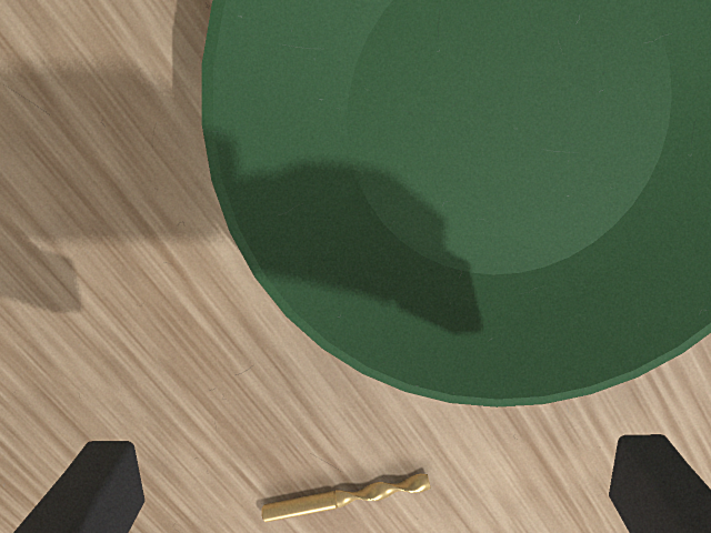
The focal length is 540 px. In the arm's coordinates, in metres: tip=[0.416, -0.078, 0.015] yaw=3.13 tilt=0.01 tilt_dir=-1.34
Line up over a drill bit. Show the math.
Drill bit: at (341, 499)
Spot straight below the gripper: (375, 366)
Gap right in the image ≈ -0.014 m
Gap up in the image ≈ -0.070 m
Image right, in the arm's axes = (cos(yaw), sin(yaw)) = (cos(3.13), sin(3.13)) = (-1.000, 0.012)
Image up, in the arm's axes = (-sin(yaw), cos(yaw)) = (-0.012, -1.000)
Move = gap right × image right + gap up × image up = -0.014 × (-1.000, 0.012) + (-0.070) × (-0.012, -1.000) = (0.015, 0.070) m
New position = tip + move = (0.416, -0.078) + (0.015, 0.070) = (0.431, -0.008) m
Distance to move = √(0.015² + 0.070²) = 0.072 m
Lined up before moving (within 0.02 m)? 0.072 ≥ 0.02, so no
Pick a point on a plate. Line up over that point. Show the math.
Plate: at (518, 177)
Spot straight below the gripper: (375, 366)
Gap right in the image ≈ 0.045 m
Gap up in the image ≈ 0.056 m
Image right, in the arm's axes = (cos(yaw), sin(yaw)) = (cos(3.13), sin(3.13)) = (-1.000, 0.012)
Image up, in the arm's axes = (-sin(yaw), cos(yaw)) = (-0.012, -1.000)
Move = gap right × image right + gap up × image up = 0.045 × (-1.000, 0.012) + 0.056 × (-0.012, -1.000) = (-0.046, -0.055) m
New position = tip + move = (0.416, -0.078) + (-0.046, -0.055) = (0.370, -0.133) m
Distance to move = √((-0.046)² + (-0.055)²) = 0.072 m
Lined up before moving (within 0.02 m)? 0.072 ≥ 0.02, so no
